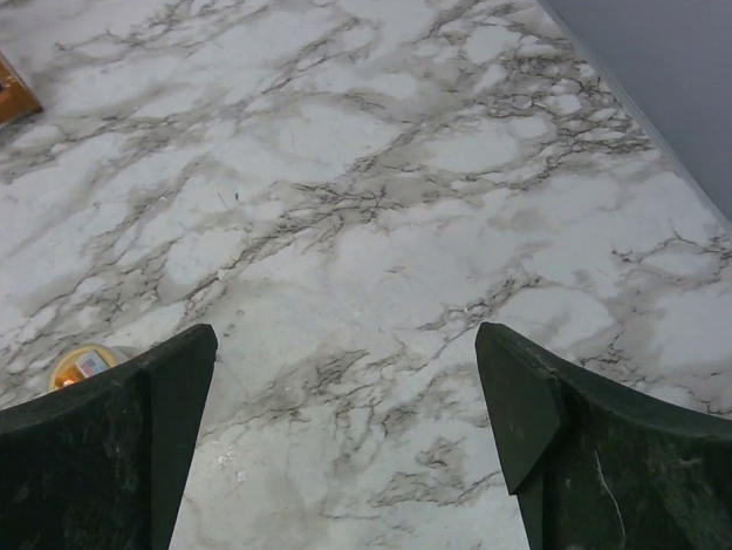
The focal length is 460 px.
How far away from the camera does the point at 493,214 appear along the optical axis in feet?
1.21

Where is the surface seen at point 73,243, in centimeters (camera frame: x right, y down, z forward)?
(-24.2, -2.6, 37.7)

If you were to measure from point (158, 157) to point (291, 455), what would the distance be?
0.28 metres

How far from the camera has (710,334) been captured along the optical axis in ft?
1.07

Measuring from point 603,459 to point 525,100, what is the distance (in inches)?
15.70

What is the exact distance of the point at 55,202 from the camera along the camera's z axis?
1.289ft

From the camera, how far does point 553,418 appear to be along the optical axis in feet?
0.30

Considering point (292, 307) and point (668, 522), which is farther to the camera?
point (292, 307)

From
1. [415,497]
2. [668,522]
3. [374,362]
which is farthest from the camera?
[374,362]

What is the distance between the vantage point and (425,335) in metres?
0.34

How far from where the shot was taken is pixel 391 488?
0.30 m

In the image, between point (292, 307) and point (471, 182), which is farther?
point (471, 182)

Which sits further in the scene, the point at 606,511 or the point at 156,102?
the point at 156,102

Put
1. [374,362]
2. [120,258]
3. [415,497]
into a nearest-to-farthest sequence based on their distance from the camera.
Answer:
[415,497], [374,362], [120,258]

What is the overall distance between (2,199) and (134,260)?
0.467ft

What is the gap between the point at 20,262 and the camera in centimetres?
37.3

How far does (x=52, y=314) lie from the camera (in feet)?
1.17

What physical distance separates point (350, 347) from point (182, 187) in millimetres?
202

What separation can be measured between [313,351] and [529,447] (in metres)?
0.24

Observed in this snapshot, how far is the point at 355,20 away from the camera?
455mm

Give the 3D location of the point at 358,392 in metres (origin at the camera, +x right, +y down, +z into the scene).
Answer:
(-0.005, 0.082, 0.324)

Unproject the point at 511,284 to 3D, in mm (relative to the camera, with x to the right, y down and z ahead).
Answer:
(110, 7, 348)

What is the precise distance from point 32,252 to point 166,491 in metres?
0.36
